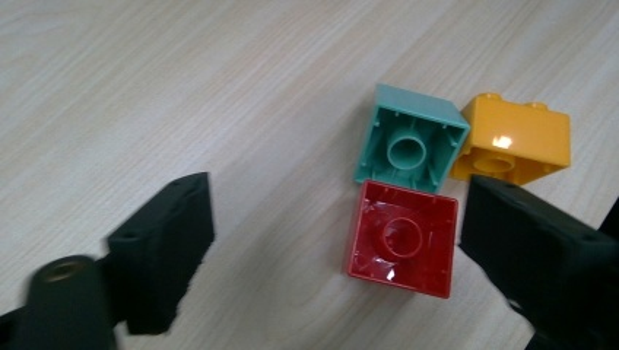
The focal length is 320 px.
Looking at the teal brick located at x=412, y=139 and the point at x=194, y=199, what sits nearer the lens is the point at x=194, y=199.
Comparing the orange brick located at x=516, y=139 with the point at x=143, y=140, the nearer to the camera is the orange brick located at x=516, y=139.
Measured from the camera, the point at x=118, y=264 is 0.06m away.
